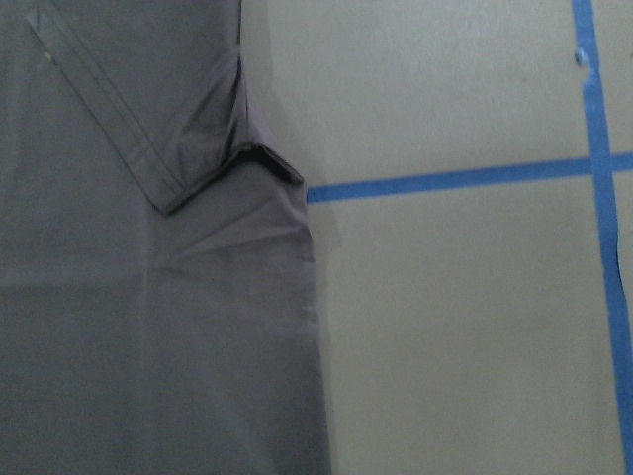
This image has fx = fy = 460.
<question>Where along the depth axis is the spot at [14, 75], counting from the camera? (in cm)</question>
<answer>30.1</answer>
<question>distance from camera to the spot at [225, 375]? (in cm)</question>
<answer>26.4</answer>
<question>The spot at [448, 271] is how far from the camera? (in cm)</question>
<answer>24.9</answer>
